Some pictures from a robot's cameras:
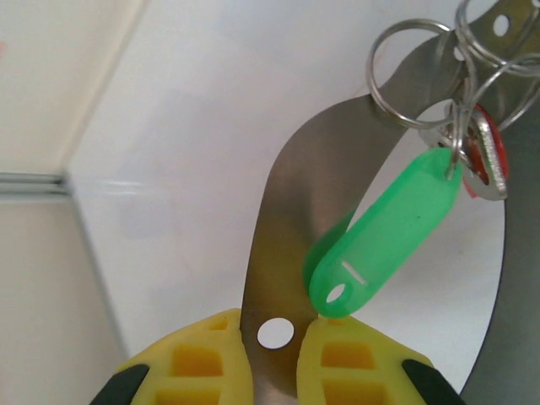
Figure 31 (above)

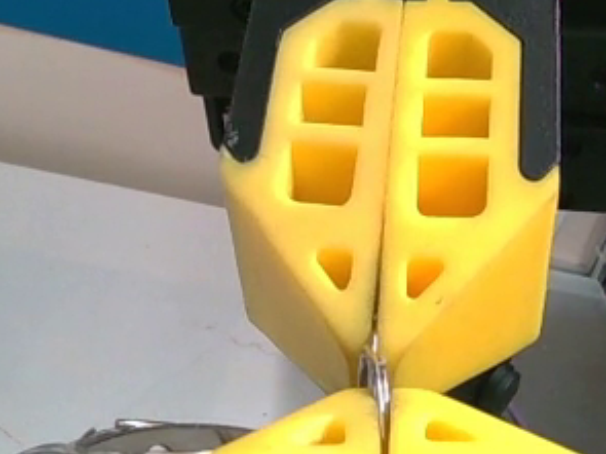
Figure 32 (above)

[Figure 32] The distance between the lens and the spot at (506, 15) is 5.1 in.
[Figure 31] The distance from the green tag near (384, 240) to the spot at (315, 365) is 1.2 in.
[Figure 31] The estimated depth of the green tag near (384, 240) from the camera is 2.9 in.
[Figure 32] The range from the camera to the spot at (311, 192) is 4.9 in.
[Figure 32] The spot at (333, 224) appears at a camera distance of 4.5 in.
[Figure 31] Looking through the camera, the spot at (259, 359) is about 3.0 in away.
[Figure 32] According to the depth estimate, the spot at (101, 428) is 22.2 in from the camera.
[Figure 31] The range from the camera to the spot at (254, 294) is 3.1 in.
